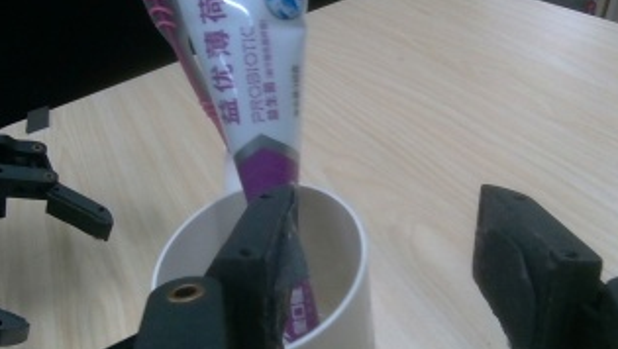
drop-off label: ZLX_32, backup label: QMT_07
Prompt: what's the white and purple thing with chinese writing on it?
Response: a toothpaste tube

Prompt: how far is the tube @ (250, 71) from the cup @ (346, 248) in real life
I need it in mm. Return JSON.
Response: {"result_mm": 90}

Prompt: Depth reading at the tube @ (250, 71) (mm)? Return JSON.
Response: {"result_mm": 133}

Prompt: Answer this for the image: the cup @ (346, 248) closer to the camera than the point at (603, 212)? Return JSON.
Response: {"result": true}

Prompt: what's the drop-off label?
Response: ZLX_32

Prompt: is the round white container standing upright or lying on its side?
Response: standing upright

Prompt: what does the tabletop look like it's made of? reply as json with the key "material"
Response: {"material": "wood"}

